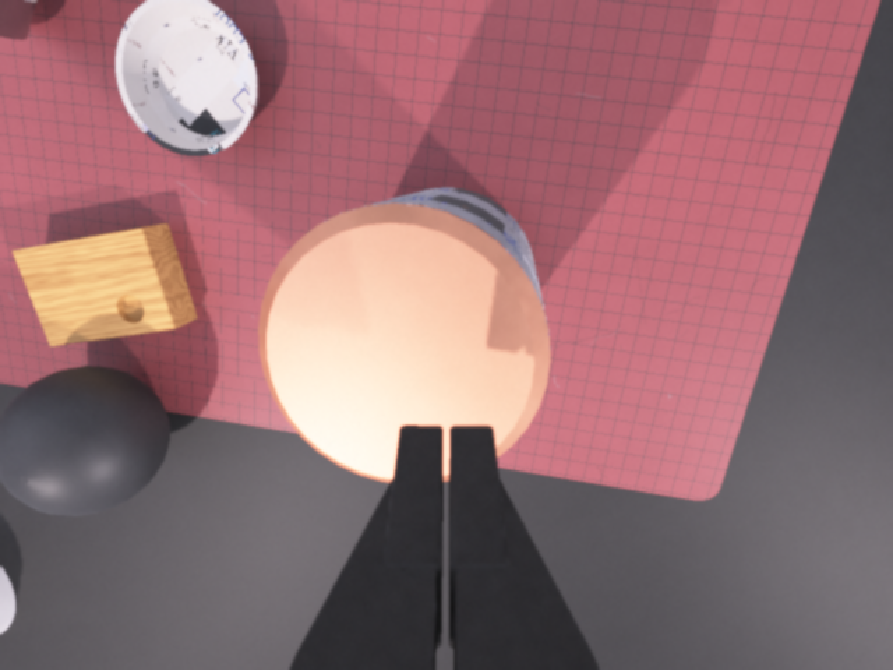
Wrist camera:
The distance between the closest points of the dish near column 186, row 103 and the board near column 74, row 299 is 0.035 m.
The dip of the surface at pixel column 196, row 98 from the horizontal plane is 0°.
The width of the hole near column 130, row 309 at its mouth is 0.013 m.
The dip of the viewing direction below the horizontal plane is 71°.
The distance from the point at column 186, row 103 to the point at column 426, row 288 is 0.168 m.
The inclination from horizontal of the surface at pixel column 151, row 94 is 65°.
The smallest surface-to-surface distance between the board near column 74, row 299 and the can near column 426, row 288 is 0.087 m.
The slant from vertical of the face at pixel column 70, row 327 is 90°.
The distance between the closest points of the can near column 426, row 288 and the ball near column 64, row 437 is 0.108 m.
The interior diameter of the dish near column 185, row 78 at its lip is 0.052 m.
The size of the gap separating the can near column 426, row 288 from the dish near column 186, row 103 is 0.062 m.
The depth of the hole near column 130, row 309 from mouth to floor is 0.004 m.
